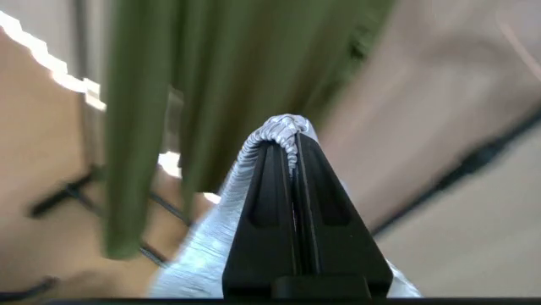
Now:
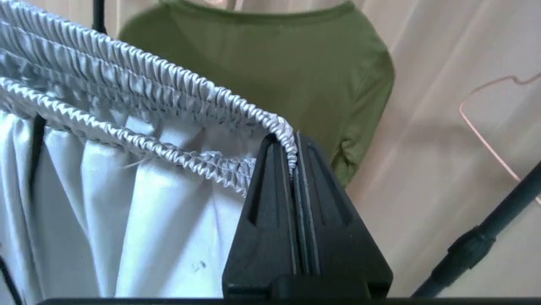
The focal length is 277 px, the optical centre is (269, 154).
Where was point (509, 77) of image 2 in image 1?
out of view
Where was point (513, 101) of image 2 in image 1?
out of view
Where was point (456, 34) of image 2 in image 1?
out of view
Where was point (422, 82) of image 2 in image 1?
out of view
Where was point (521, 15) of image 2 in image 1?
out of view
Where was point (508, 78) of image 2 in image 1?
out of view
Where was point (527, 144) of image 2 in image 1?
out of view
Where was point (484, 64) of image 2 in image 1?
out of view
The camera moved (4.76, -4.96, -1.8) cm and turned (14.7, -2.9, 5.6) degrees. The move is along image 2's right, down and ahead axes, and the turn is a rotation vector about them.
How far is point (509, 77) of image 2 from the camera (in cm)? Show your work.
Same point in image 1: out of view, so can't triangulate
Depth ≈ 48.8 cm
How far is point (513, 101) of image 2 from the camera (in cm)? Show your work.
Same point in image 1: out of view, so can't triangulate
Depth ≈ 50.3 cm
